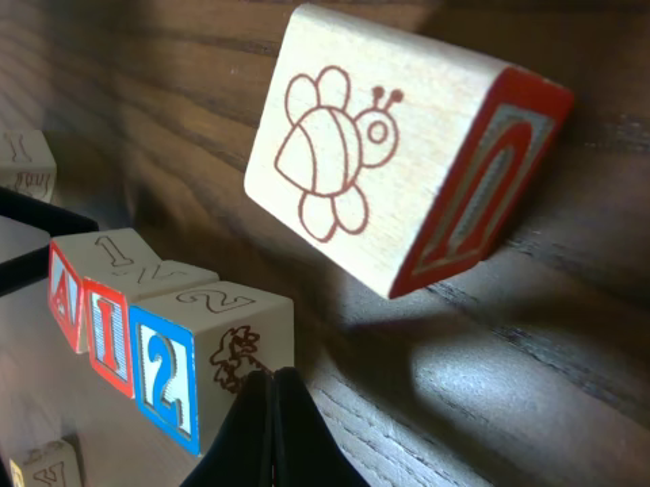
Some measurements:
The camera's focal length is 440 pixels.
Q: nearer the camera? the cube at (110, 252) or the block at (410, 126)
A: the block
